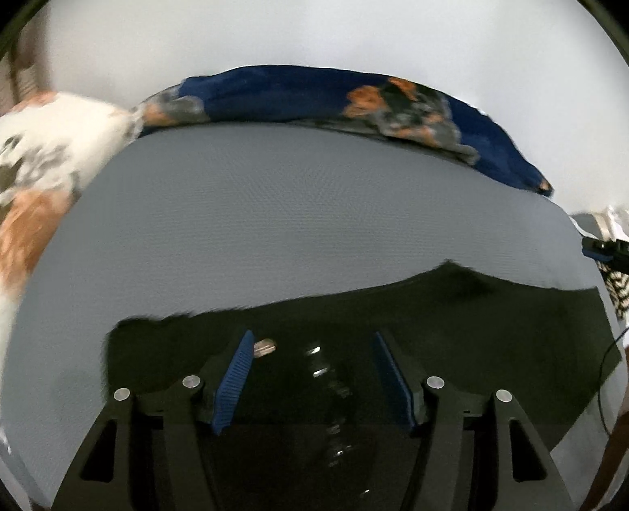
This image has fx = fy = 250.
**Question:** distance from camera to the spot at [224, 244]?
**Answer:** about 229 mm

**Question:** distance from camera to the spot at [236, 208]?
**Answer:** about 259 mm

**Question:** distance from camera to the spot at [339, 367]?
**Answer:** about 146 mm

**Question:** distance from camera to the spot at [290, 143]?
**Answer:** about 362 mm

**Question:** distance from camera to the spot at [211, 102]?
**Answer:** about 347 mm

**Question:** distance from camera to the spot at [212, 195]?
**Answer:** about 268 mm

